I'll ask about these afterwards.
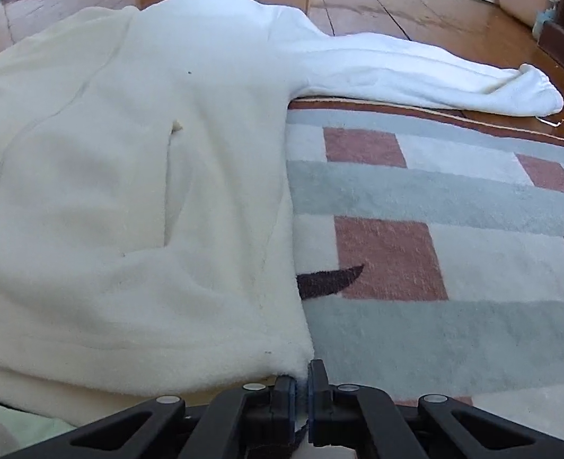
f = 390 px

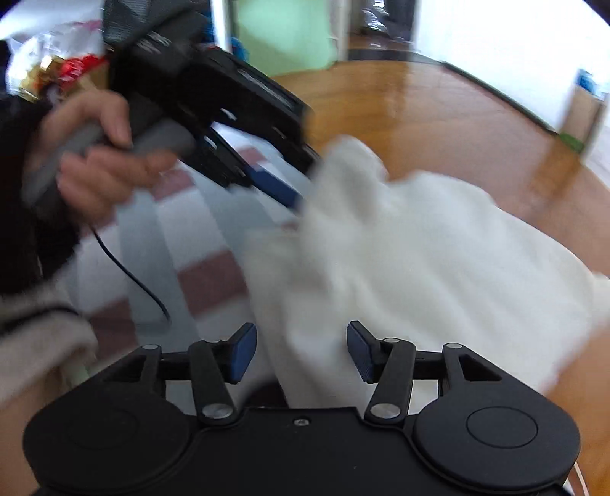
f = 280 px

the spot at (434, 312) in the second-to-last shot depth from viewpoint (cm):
20.3
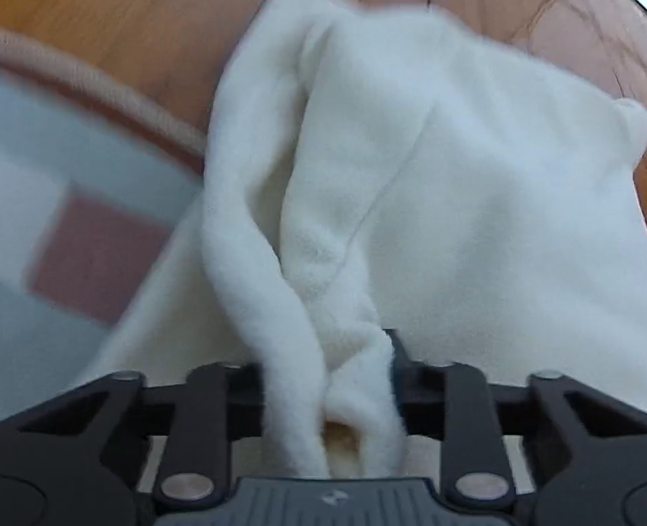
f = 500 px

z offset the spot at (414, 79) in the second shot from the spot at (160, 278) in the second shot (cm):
52.8
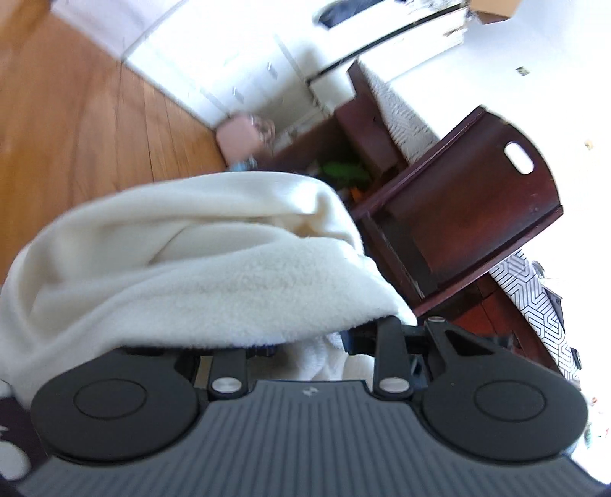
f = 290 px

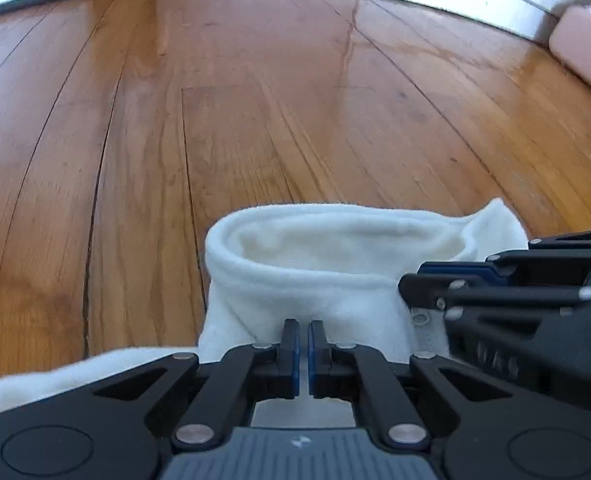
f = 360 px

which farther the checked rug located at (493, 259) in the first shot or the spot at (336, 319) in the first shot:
checked rug located at (493, 259) in the first shot
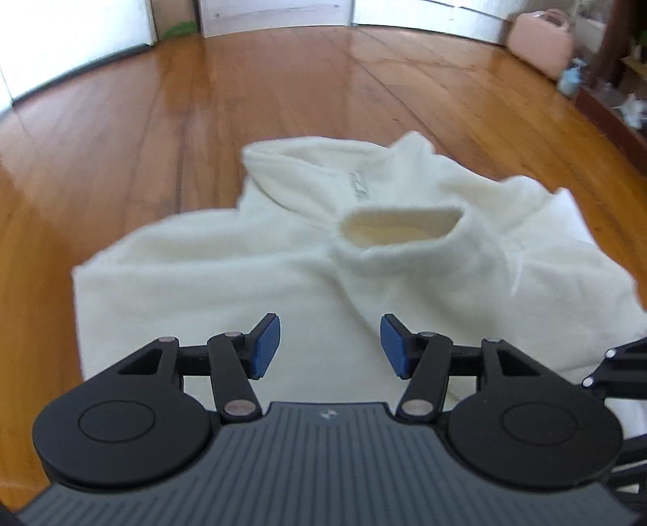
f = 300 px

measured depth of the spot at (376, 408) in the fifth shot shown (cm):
6.9
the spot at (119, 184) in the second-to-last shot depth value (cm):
20.1
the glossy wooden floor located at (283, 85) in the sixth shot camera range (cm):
43.9
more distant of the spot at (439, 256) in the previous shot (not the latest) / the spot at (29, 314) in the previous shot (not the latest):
spot at (439, 256) in the previous shot (not the latest)
